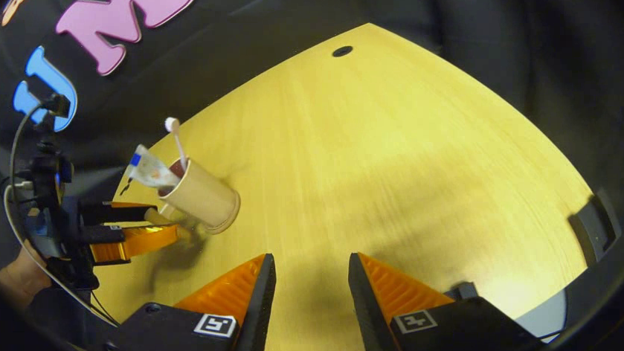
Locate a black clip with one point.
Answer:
(596, 226)

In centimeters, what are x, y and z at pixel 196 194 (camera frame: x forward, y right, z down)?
(28.8, -15.0, 3.1)

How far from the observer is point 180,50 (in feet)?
1.567

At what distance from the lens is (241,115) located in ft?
1.713

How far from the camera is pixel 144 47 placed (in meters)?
0.427

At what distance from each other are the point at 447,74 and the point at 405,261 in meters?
0.309

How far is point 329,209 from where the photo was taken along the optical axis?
0.275 metres

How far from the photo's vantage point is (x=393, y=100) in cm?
32.5

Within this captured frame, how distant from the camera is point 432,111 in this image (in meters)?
0.280

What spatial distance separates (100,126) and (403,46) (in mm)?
932

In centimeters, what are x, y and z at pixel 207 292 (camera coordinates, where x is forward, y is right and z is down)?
(10.0, -5.1, 6.9)

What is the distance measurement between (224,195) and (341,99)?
10.20 inches

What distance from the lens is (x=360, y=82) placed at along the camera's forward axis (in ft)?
1.272

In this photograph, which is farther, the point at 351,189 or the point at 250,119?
the point at 250,119

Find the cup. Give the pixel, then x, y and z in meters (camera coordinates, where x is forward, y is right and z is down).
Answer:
(203, 198), at (0.296, -0.144, 0.038)

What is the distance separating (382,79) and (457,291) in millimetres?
365

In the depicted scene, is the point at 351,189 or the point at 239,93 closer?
the point at 351,189

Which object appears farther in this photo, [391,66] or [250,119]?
[250,119]

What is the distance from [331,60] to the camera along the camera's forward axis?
1.581 feet
